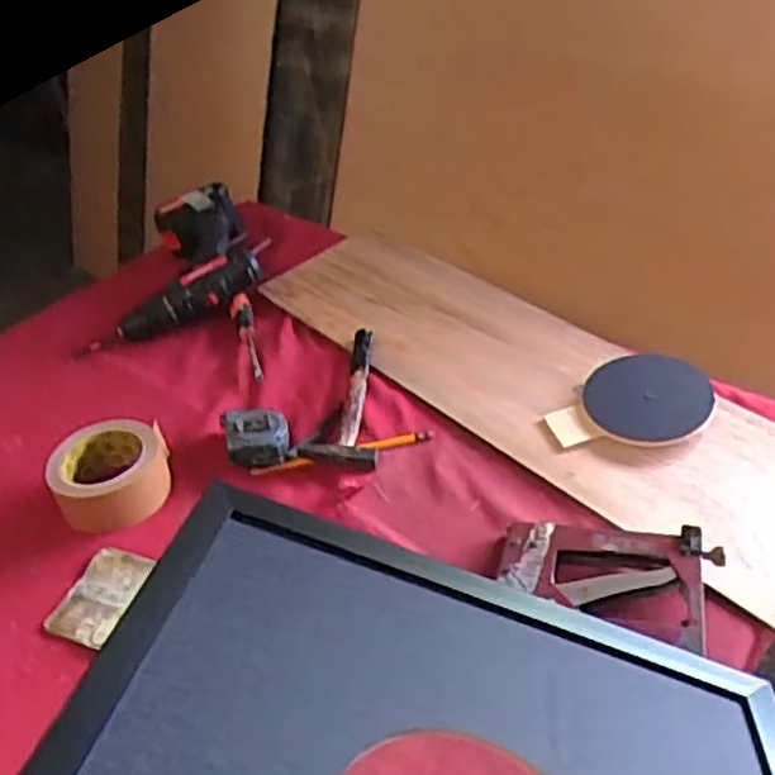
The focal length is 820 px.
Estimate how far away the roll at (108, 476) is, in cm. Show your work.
Edges: (44, 476), (171, 476)
Actual size ≈ 12.1 cm
Apparent size = 171 - 44 = 127 px
Distance from the camera = focal length * actual size / apparent size = 820 * 12.1 / 127 = 78.1 cm
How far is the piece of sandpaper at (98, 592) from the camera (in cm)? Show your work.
Edges: (128, 551), (69, 641)
Actual size ≈ 9.2 cm
Apparent size = sqrt((128 - 69)^2 + (641 - 551)^2) = 108 px
Distance from the camera = focal length * actual size / apparent size = 820 * 9.2 / 108 = 69.9 cm
